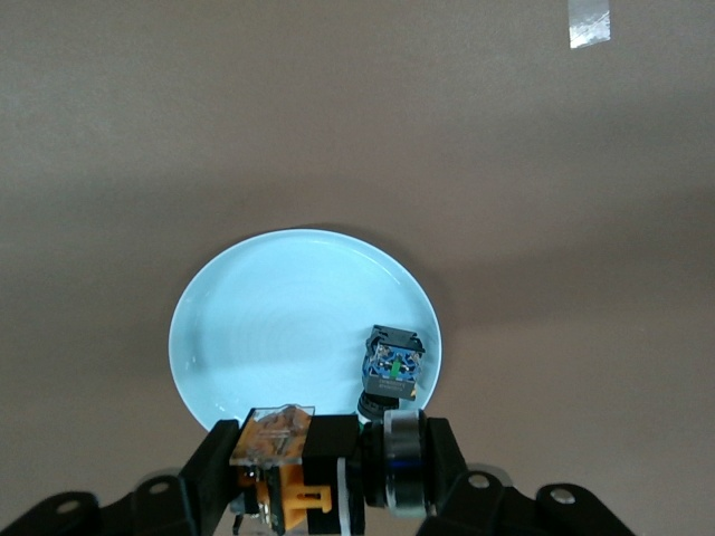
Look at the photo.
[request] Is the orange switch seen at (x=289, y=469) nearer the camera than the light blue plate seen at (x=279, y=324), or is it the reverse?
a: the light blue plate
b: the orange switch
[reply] b
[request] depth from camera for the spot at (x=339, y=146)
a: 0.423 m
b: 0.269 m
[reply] b
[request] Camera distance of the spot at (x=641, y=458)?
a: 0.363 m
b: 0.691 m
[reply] a
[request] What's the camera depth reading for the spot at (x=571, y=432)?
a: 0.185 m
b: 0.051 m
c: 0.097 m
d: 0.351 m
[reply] d
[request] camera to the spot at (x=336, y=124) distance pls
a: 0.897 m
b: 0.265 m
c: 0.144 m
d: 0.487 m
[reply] b
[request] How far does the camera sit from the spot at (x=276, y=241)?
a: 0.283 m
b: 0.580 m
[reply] a
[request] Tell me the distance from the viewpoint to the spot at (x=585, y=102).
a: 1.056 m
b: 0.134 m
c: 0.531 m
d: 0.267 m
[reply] d
